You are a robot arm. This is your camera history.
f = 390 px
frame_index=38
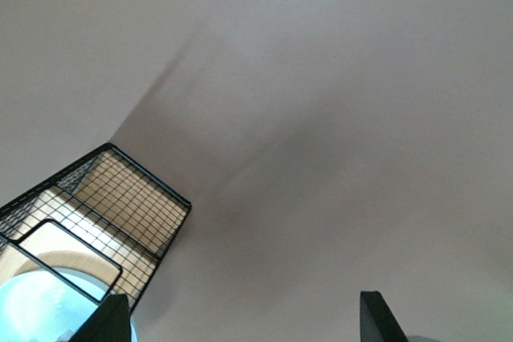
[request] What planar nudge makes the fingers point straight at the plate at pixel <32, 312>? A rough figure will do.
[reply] 279 mm to the left / 165 mm down.
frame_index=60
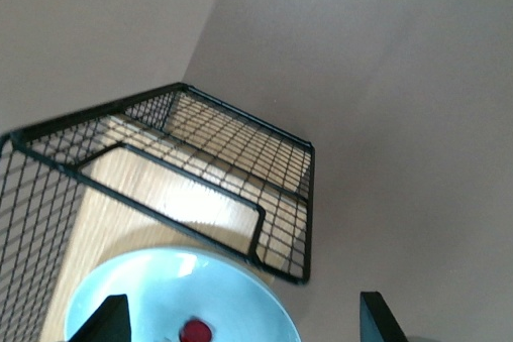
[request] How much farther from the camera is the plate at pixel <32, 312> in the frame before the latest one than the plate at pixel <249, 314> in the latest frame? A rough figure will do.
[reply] 190 mm.
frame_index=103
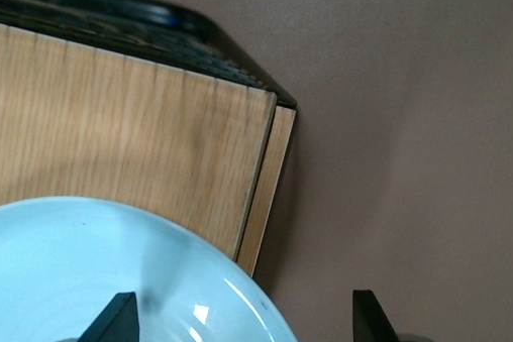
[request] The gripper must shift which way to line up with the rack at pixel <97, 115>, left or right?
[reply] Left.
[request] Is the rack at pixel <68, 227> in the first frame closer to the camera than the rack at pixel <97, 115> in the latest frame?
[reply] Nope.
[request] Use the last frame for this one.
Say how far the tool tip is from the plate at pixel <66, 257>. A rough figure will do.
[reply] Approx. 74 mm.
